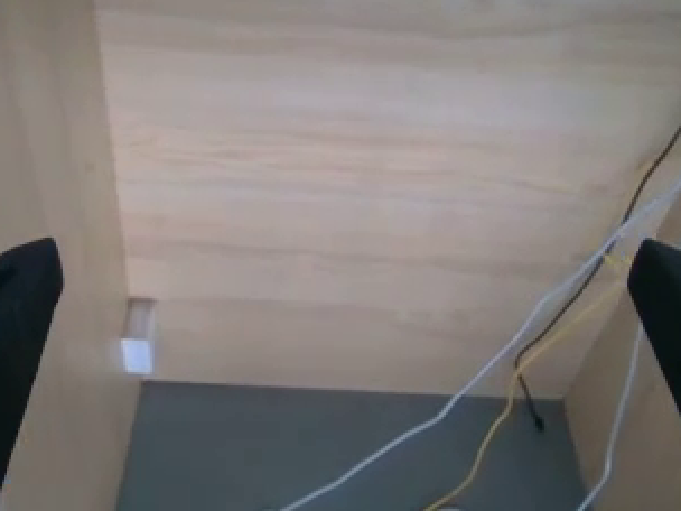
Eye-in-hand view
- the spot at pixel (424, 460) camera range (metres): 1.15
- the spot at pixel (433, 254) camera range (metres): 1.03
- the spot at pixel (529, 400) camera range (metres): 1.24
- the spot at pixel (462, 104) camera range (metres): 0.87
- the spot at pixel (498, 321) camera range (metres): 1.13
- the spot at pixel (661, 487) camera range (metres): 0.97
